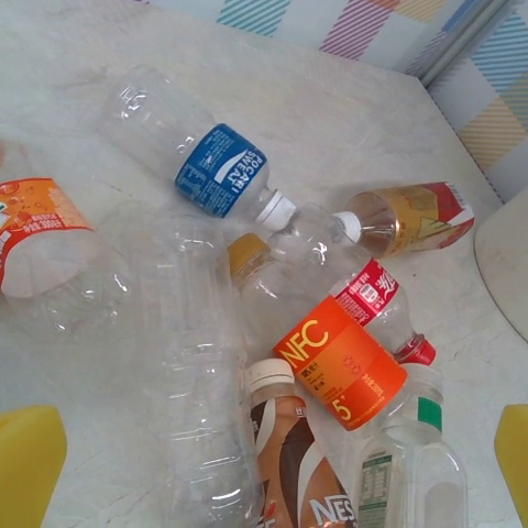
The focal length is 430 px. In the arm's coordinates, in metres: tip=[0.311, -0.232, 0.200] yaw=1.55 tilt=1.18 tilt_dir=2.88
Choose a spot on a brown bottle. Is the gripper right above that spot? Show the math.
Brown bottle: at (306, 495)
Where the gripper would land: (101, 526)
Offset right in the picture ≈ 0.089 m
Offset up in the picture ≈ 0.013 m
Picture right, in the arm's axes = (cos(yaw), sin(yaw)) = (cos(1.55), sin(1.55)) = (0.021, 1.000)
Picture up, in the arm's axes = (-sin(yaw), cos(yaw)) = (-1.000, 0.021)
Move = offset right * picture right + offset up * picture up = 0.089 * (0.021, 1.000) + 0.013 * (-1.000, 0.021) = (-0.011, 0.089) m
Target = tip + move = (0.311, -0.232) + (-0.011, 0.089) = (0.300, -0.143) m
Length of the move = sqrt((-0.011)^2 + 0.089^2) = 0.090 m
Lined up (within 0.02 m)? 0.090 >= 0.02, so no
